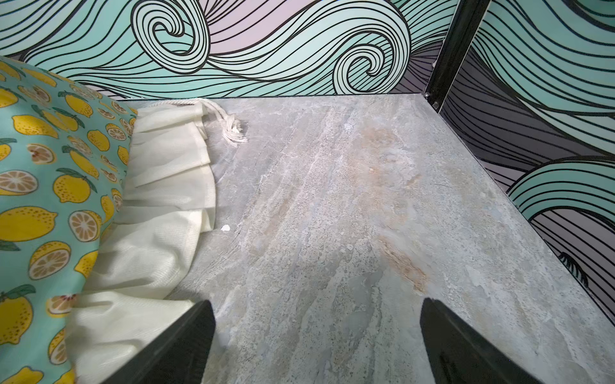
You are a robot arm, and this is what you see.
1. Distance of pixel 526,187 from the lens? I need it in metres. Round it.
About 0.29 metres from the camera.
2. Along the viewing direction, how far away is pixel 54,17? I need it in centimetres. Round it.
31 centimetres, roughly.
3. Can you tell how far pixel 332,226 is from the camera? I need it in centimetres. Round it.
Approximately 22 centimetres.
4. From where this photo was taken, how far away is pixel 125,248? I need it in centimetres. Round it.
Roughly 17 centimetres from the viewpoint.
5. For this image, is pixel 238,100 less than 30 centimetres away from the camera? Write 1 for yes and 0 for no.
0
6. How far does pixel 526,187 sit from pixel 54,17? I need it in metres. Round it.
Best guess: 0.70 metres.
